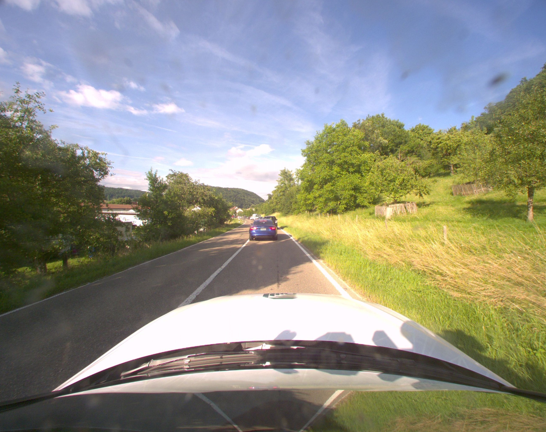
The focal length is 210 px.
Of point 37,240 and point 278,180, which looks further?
point 278,180

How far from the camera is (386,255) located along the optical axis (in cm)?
577

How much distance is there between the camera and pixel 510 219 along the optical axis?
29.5 ft

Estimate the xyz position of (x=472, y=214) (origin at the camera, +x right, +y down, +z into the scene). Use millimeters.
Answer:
(11099, -59, 11221)

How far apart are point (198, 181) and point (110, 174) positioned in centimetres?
1128

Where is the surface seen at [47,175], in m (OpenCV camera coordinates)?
(-6.77, -1.19, 6.30)

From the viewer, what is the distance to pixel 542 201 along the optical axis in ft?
36.4

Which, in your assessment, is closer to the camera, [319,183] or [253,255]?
[253,255]

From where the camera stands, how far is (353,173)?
86.5 ft

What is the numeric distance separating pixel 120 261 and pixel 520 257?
1125cm

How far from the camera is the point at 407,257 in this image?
518 cm

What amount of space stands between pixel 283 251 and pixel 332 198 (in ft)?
53.5

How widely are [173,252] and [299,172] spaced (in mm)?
19234

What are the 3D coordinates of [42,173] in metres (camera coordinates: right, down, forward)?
(-6.60, -1.21, 6.01)

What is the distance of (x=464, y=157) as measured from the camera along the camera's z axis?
18.0m

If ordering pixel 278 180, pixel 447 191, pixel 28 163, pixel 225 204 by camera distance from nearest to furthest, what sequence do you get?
pixel 28 163
pixel 447 191
pixel 225 204
pixel 278 180

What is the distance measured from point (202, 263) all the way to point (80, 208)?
9803mm

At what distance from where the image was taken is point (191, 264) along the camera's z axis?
22.0 feet

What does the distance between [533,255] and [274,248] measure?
7.84 m

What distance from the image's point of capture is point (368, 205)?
23977 millimetres

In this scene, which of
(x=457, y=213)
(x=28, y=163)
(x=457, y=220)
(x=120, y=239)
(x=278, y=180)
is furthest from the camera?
(x=278, y=180)

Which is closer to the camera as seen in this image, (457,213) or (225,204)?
(457,213)

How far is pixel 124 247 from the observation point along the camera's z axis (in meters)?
11.1
